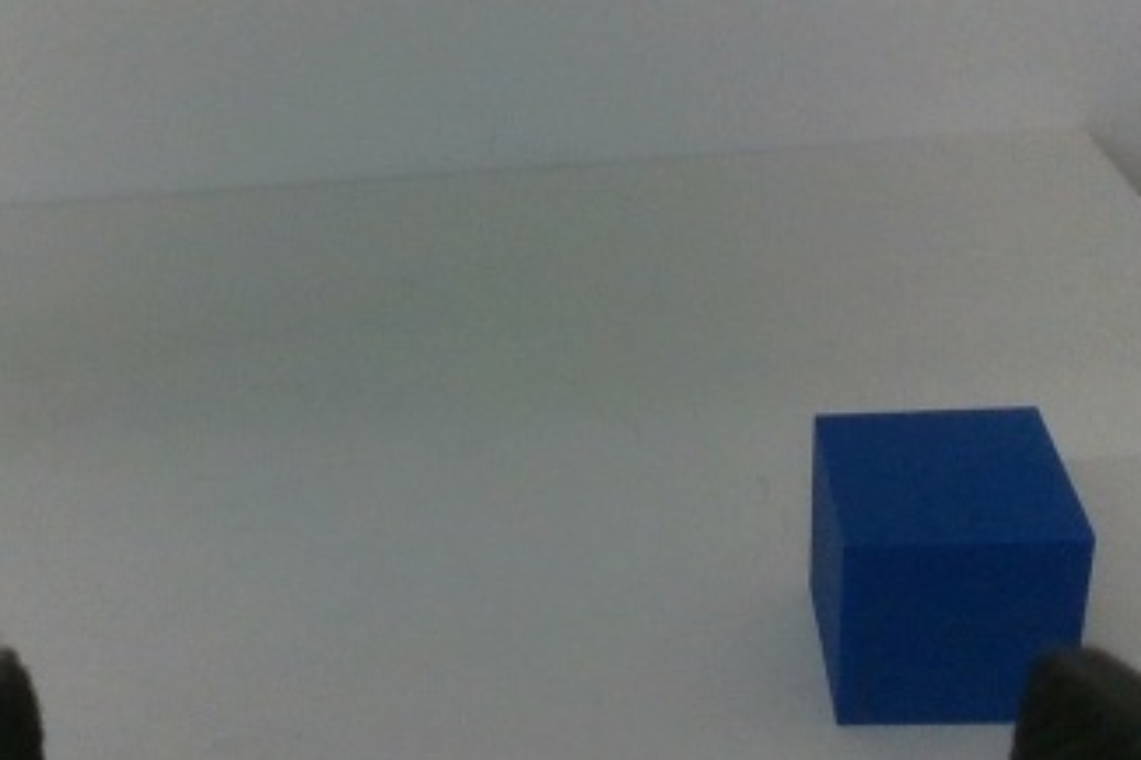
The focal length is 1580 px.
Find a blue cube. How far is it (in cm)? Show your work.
Position in the image: (950, 569)
Edges: (946, 410), (958, 718)
Apparent size = √((958 - 946)² + (718 - 410)²) = 308 px
Actual size ≈ 6.8 cm
Depth = focal length × actual size / apparent size = 1580 × 6.8 / 308 = 34.9 cm
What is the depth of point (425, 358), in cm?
51.3
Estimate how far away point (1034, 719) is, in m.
0.112
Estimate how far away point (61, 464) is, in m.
0.477
